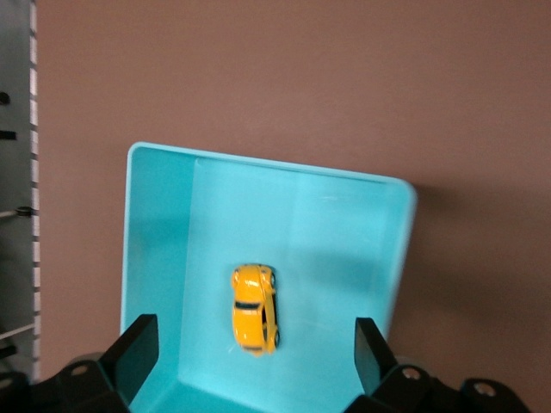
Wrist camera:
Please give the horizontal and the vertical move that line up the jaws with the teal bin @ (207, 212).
You'd go 73mm to the left and 39mm up.
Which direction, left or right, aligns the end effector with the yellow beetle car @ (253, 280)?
From what I can see, left.
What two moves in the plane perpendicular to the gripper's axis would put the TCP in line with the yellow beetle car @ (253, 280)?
It's 17mm to the left and 31mm down.
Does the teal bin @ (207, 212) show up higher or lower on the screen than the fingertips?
In the image, the teal bin @ (207, 212) appears higher than the fingertips.
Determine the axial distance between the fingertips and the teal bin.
That'd be 233mm.
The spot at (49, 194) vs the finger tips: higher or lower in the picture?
The spot at (49, 194) is higher in the picture.
